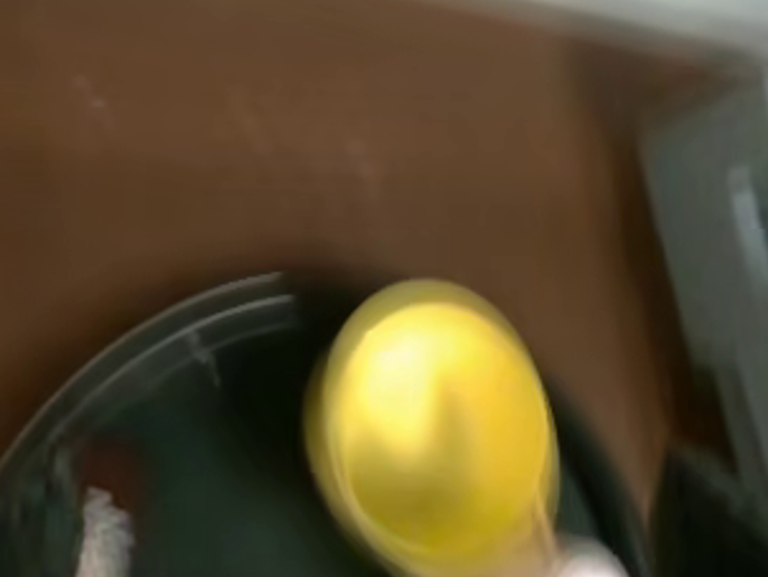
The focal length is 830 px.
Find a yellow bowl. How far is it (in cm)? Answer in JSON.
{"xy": [428, 415], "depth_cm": 42.2}
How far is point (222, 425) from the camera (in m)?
0.373
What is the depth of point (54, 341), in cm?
35.4
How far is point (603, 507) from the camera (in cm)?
45.4
